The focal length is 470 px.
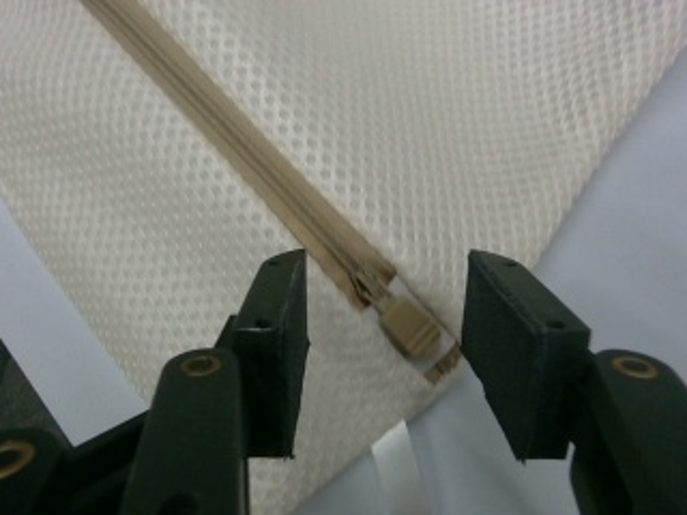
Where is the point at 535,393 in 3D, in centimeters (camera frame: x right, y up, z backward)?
(2.9, -2.1, -7.1)

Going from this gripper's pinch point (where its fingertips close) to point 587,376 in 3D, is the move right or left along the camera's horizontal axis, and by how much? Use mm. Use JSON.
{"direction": "right", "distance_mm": 26}

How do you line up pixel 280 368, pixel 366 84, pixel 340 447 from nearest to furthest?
pixel 280 368
pixel 340 447
pixel 366 84

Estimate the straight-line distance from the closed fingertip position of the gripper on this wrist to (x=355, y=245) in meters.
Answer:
0.021

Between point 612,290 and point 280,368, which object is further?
point 612,290

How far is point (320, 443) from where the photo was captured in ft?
0.417

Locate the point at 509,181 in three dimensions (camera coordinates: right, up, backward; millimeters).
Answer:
(51, 23, -142)

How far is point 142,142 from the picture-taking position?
13.8 centimetres

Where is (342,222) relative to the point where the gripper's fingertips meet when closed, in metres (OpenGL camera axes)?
(-0.010, 0.016, -0.019)

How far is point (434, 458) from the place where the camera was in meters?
0.126

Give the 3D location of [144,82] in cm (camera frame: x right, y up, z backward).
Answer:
(-6.0, 5.3, -14.1)

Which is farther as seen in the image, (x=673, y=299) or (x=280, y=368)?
(x=673, y=299)

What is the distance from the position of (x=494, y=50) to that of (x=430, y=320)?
0.098 meters

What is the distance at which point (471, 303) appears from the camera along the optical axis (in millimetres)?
94

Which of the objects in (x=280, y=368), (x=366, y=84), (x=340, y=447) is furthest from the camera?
(x=366, y=84)

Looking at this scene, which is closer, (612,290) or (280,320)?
(280,320)

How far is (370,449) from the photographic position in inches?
5.04

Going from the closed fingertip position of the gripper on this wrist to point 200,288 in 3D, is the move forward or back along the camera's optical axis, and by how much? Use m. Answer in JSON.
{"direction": "forward", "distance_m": 0.022}

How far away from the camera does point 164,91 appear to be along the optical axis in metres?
0.140

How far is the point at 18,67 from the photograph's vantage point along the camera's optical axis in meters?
0.151

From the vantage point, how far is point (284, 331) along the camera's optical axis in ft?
0.239

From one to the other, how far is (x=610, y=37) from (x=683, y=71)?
1.10 inches

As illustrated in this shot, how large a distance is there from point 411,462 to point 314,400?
0.102 ft

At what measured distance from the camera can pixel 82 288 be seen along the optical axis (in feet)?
0.470

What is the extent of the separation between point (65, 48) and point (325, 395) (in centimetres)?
13.6

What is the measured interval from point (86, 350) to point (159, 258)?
43mm
